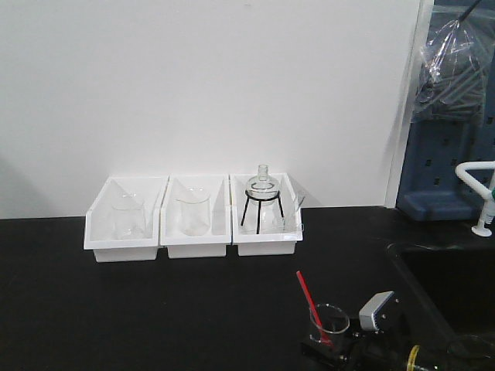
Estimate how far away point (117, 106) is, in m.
0.930
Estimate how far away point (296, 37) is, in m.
0.890
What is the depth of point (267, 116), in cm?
96.1
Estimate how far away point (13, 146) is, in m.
0.941
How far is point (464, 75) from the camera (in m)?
0.873
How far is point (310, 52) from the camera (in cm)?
90.5
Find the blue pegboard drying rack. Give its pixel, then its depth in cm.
(431, 189), 106.0 cm
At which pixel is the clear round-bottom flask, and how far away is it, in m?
(263, 190), 0.895 m
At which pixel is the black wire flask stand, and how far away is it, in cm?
(258, 210), 103.7 cm
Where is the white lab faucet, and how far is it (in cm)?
(481, 229), 94.5 cm
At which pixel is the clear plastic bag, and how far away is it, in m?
(452, 81), 0.877 m
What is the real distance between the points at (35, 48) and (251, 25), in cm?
49.1
